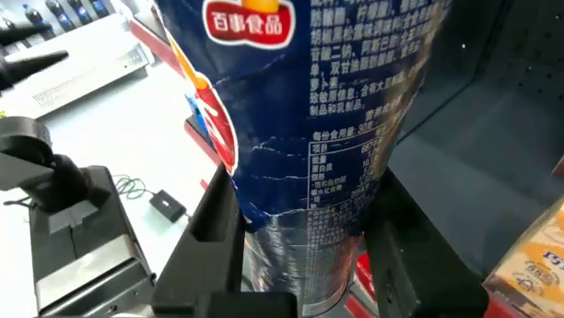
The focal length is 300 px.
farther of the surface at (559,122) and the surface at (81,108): the surface at (81,108)
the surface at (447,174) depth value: 35 cm
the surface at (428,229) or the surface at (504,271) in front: the surface at (428,229)
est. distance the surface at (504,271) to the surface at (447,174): 14 cm
